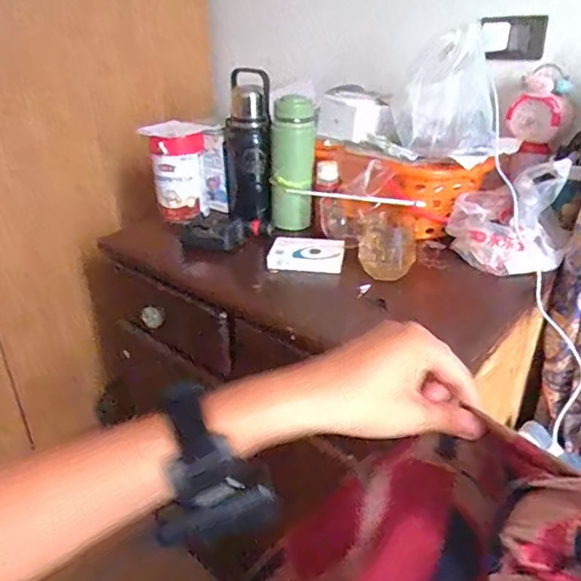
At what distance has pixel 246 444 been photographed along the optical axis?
0.286 m

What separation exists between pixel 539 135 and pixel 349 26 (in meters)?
0.595

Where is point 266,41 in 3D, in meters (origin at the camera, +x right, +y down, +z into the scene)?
(-0.058, -0.588, 1.244)

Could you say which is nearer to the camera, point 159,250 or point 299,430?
point 299,430

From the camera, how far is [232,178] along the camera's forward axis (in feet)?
3.479

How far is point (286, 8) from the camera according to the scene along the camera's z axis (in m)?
1.215

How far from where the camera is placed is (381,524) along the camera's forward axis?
33.9 cm

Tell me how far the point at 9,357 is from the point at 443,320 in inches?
47.08

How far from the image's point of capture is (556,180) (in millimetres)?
784

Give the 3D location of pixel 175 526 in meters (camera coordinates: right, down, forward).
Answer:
(-0.068, 0.139, 0.312)

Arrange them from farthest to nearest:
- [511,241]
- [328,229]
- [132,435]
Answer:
[328,229], [511,241], [132,435]

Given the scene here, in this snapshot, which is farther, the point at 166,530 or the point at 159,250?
the point at 159,250

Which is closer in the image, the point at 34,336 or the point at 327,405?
the point at 327,405

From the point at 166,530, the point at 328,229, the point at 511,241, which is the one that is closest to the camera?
the point at 166,530

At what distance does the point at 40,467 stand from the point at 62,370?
139.1 centimetres

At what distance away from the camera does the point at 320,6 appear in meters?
1.234

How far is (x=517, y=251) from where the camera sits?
81.6 centimetres

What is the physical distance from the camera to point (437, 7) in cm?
131.0

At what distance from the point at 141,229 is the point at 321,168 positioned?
1.249 feet

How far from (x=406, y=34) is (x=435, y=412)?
1273mm

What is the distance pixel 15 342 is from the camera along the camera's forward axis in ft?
4.786

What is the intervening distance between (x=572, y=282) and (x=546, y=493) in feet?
2.151

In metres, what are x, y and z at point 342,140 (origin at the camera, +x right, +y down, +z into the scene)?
(0.091, -0.266, 0.936)
